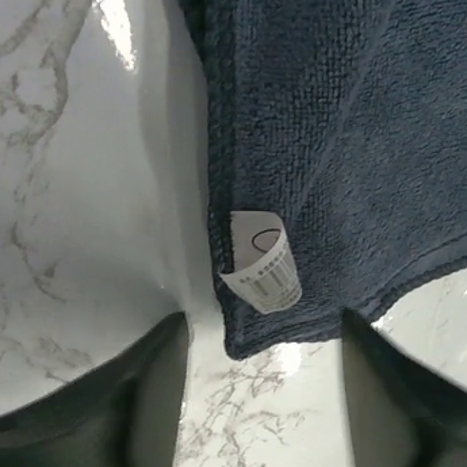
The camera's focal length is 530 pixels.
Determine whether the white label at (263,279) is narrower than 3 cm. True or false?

True.

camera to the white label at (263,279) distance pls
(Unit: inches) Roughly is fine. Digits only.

5

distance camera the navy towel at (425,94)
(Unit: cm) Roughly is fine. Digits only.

15

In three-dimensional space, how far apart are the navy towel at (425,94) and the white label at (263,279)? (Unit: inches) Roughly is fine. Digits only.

3

